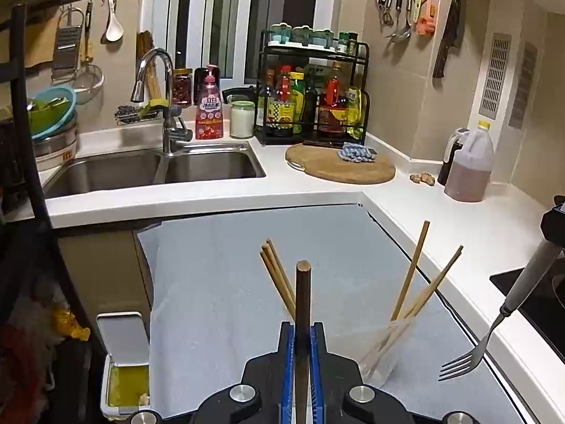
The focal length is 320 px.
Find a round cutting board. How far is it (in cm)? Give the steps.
Pixel: (321, 161)
Edges: (286, 159), (395, 172)
Apparent size = √((395 - 286)² + (172 - 159)²) = 110 px
Physical size ≈ 33.9 cm
Distance = focal length × physical size / apparent size = 320 × 33.9 / 110 = 98.6 cm
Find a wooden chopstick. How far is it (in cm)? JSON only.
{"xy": [418, 250], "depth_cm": 33.5}
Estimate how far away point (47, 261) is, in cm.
60.4
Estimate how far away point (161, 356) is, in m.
0.41
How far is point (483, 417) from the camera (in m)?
0.36
